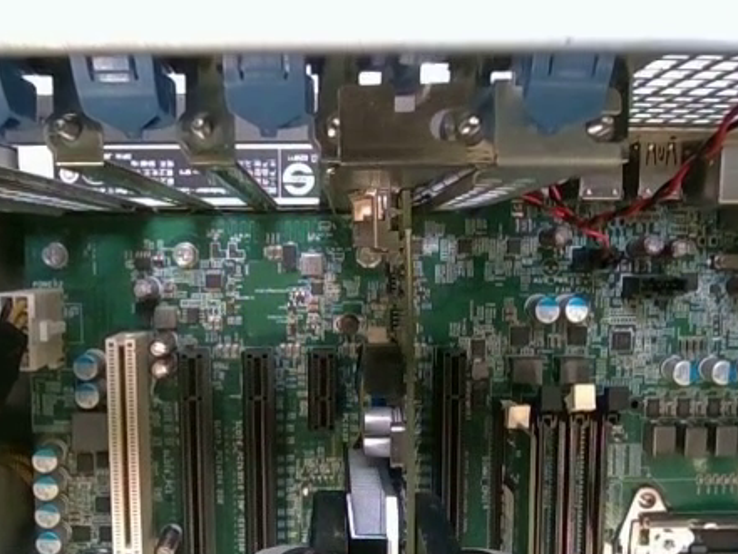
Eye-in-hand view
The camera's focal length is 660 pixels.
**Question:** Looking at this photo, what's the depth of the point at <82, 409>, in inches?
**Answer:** 8.1 inches

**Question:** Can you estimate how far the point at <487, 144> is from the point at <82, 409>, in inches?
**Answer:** 6.4 inches

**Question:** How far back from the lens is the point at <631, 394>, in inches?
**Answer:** 8.7 inches

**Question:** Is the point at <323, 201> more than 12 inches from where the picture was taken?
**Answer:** no

